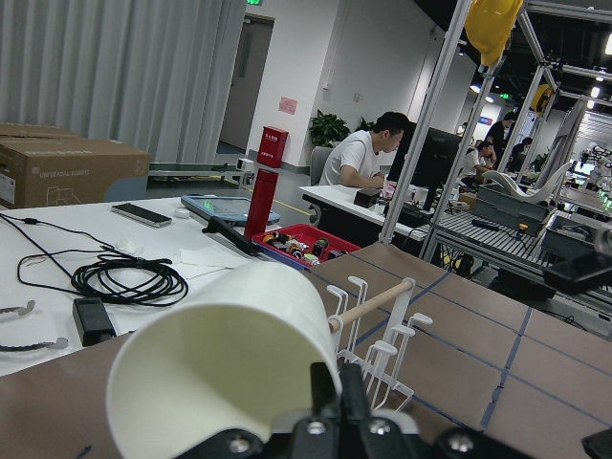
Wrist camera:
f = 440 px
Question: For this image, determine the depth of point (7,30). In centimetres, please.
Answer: Roughly 289.6 cm.

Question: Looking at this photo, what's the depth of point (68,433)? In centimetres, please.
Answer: Somewhere near 46.6 cm.

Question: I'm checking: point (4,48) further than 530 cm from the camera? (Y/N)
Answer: N

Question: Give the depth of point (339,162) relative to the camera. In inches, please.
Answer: It's about 109.0 in away.

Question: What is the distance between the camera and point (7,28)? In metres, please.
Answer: Maybe 2.892 m.

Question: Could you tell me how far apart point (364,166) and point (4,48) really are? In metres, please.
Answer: Close to 2.502 m.

